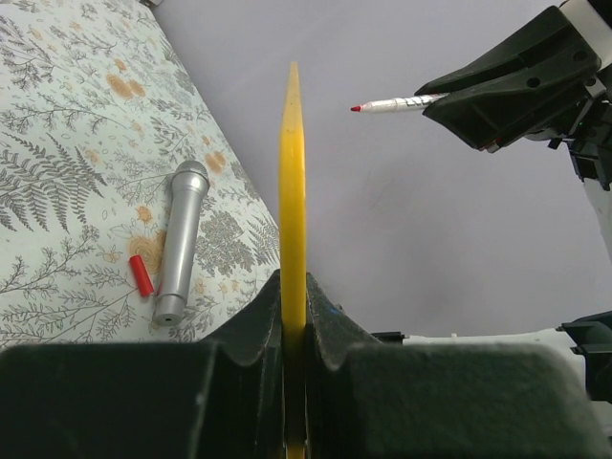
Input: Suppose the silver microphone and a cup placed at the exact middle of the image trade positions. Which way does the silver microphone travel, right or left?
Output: Right
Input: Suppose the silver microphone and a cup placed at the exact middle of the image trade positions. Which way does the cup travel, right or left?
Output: Left
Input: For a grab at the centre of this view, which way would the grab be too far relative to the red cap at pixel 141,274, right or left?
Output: Right
